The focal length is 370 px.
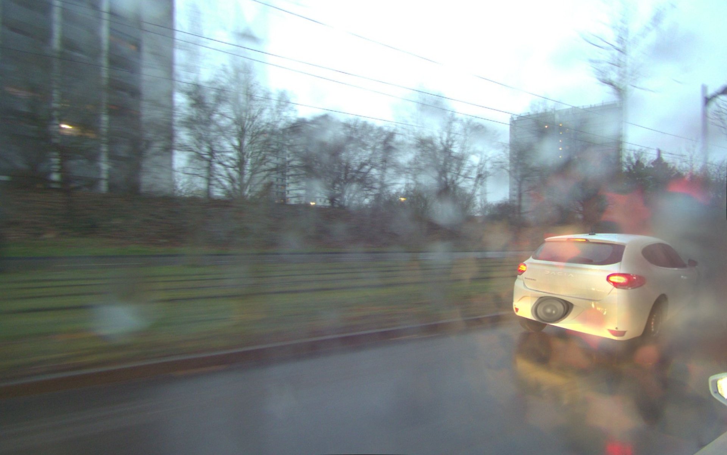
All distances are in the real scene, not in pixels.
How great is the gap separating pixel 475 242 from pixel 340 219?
41.1 feet

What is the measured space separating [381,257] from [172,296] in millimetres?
12041

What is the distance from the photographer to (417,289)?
27.7 feet

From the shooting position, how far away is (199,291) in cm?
766

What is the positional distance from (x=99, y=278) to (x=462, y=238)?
94.6 ft

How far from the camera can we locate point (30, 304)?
20.1ft

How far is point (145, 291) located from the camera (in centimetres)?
750

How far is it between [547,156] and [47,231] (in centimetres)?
2897

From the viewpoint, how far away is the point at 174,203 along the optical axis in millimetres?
25745

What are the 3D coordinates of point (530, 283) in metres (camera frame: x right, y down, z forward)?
(2.00, 0.62, 4.54)

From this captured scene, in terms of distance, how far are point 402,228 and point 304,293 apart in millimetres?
25032

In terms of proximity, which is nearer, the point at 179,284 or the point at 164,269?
the point at 179,284

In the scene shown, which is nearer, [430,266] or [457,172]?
[430,266]

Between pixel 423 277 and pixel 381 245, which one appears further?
pixel 381 245

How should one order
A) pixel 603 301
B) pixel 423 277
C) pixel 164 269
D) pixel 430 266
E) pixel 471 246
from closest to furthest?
1. pixel 603 301
2. pixel 423 277
3. pixel 164 269
4. pixel 430 266
5. pixel 471 246

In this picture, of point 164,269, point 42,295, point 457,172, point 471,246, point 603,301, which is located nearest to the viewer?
point 603,301

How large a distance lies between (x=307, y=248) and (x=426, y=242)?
1104 centimetres

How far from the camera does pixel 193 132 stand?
44.6 ft

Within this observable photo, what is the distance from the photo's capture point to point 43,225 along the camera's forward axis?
20.0 meters

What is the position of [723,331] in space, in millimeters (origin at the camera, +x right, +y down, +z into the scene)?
(5238, 1432, 5470)

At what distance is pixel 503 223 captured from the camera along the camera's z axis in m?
40.8

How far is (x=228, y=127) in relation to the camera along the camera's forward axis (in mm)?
5183

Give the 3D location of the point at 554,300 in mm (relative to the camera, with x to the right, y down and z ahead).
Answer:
(2169, 776, 4305)
